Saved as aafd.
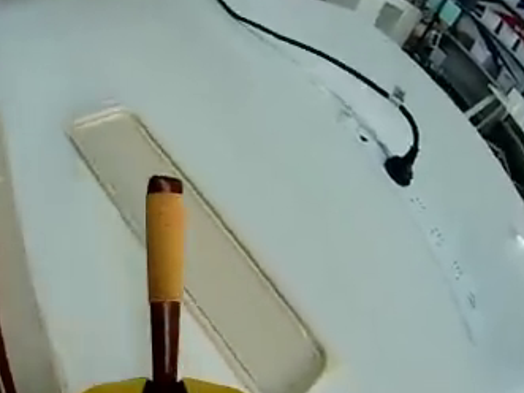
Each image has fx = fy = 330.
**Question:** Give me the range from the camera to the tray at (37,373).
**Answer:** roughly 0.120 metres

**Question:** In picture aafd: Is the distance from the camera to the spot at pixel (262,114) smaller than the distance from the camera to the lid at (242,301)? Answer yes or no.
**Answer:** no

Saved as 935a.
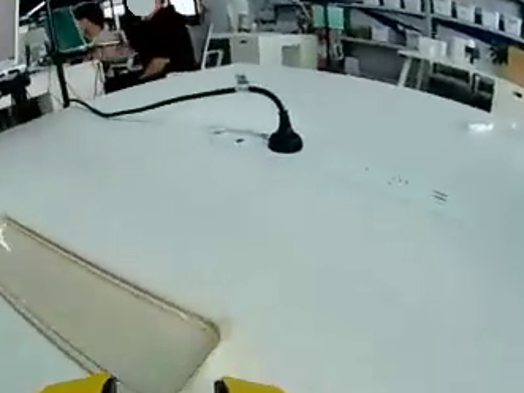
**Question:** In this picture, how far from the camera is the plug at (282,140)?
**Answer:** roughly 0.344 metres

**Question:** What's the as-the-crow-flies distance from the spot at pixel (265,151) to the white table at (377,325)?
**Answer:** roughly 0.228 metres

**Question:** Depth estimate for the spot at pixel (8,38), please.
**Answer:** roughly 0.452 metres

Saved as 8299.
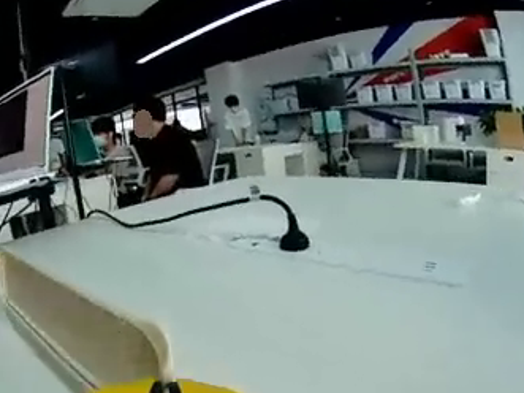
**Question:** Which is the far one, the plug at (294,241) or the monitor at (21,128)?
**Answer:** the monitor

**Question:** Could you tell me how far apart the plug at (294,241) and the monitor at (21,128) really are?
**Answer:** roughly 0.664 metres

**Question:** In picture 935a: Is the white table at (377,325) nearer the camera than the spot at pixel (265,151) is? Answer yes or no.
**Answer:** yes

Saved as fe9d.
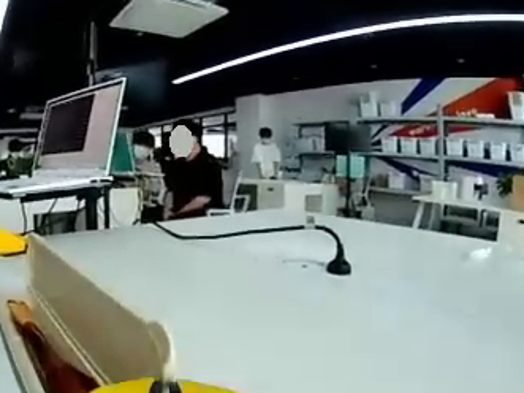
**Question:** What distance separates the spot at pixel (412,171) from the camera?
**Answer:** roughly 4.693 metres

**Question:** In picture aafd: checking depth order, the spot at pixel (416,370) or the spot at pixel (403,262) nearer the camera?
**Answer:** the spot at pixel (416,370)

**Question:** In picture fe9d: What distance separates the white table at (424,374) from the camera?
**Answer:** roughly 0.210 metres

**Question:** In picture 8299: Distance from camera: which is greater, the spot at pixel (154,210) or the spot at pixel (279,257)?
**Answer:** the spot at pixel (154,210)

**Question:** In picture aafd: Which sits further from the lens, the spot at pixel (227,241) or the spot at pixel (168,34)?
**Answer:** the spot at pixel (168,34)

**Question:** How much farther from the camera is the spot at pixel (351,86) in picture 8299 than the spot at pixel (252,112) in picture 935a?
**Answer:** 4.405 metres

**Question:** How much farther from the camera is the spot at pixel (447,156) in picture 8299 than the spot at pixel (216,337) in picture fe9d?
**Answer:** 3.420 metres

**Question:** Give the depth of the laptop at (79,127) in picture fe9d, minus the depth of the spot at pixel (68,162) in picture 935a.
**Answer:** 0.397 metres

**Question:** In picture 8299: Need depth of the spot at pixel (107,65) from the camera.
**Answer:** roughly 1.746 metres

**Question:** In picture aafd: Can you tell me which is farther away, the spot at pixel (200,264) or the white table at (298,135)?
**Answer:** the white table at (298,135)

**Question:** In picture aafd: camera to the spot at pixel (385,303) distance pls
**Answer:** roughly 0.246 metres

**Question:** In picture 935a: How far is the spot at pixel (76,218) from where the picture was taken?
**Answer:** roughly 0.235 metres

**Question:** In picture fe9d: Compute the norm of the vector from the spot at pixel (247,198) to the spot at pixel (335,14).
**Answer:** roughly 2.507 metres

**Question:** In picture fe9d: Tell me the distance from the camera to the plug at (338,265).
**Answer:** roughly 0.458 metres

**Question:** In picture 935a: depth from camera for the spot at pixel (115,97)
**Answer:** roughly 0.648 metres

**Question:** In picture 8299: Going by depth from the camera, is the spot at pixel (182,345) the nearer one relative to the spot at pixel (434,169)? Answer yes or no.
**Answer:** yes

